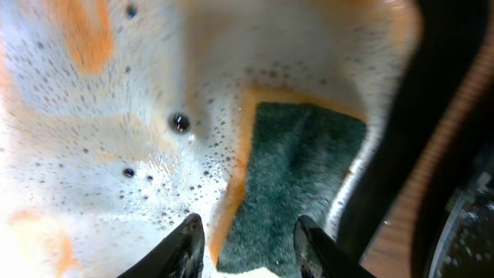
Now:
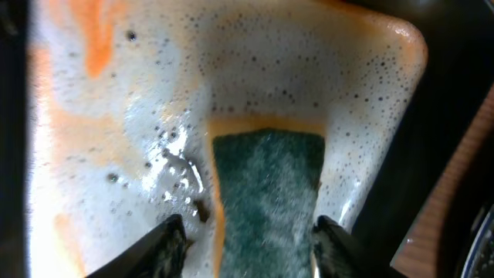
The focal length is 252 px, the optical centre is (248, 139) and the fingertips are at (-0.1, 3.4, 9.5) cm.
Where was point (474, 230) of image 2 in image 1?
[447, 211]
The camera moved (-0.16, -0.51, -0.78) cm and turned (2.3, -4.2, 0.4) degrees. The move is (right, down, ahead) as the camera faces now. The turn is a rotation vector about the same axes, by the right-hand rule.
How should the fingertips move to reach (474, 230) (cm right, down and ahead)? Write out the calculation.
Same point in image 1: (447, 211)
Lens distortion: small
Corrected for the turn = (447, 211) rotated by (-2.3, 4.2, -0.4) degrees = (482, 226)
Parallax in x = 482 - 474 = 8 px, too small to triangulate
Depth ≈ 12.4 cm
Right of the camera ≈ 11.3 cm
Down from the camera ≈ 4.5 cm
Offset = (right, down, depth) - fingertips = (11.3, 4.5, 12.4) - (-0.1, 3.4, 9.5) = (11.4, 1.1, 2.9) cm
Would the fingertips close on that exact spot? no
